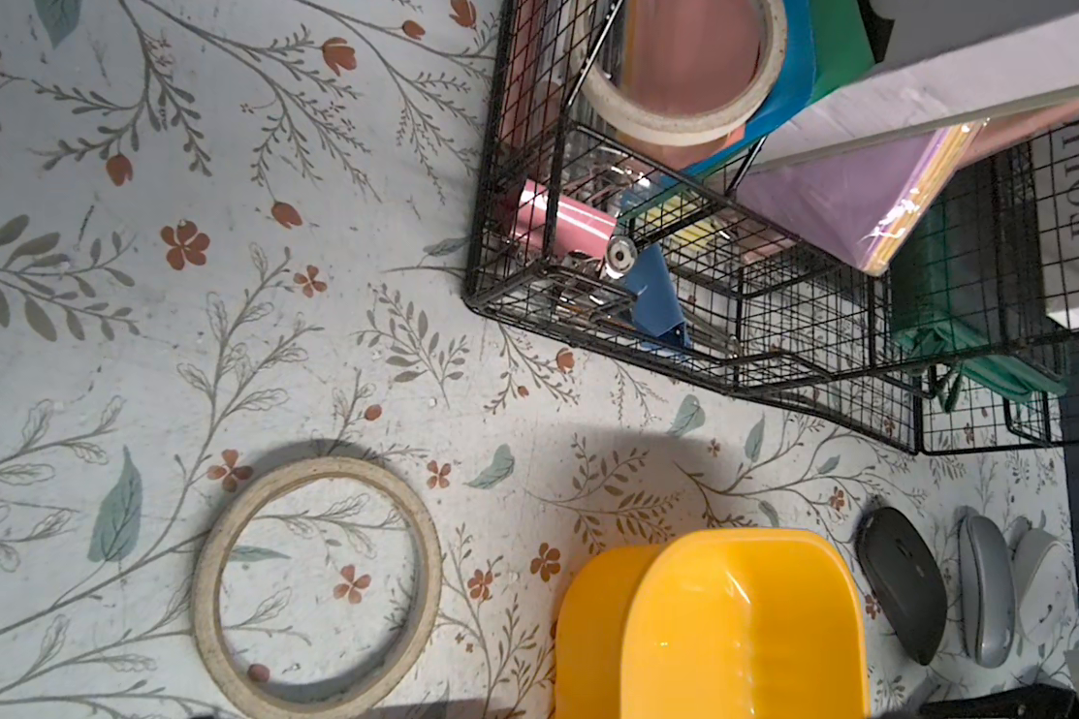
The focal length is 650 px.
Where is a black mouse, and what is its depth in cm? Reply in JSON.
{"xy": [893, 553], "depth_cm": 44.3}
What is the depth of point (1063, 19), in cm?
19.5
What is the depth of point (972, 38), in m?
0.216
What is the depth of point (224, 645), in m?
0.225
